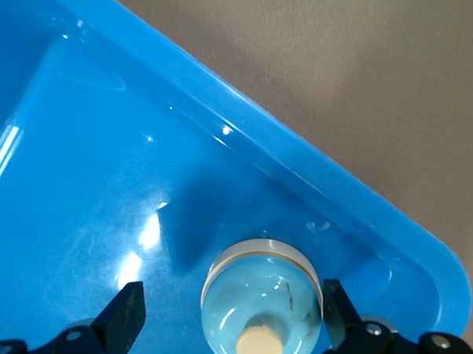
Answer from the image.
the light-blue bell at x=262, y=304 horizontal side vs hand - Right.
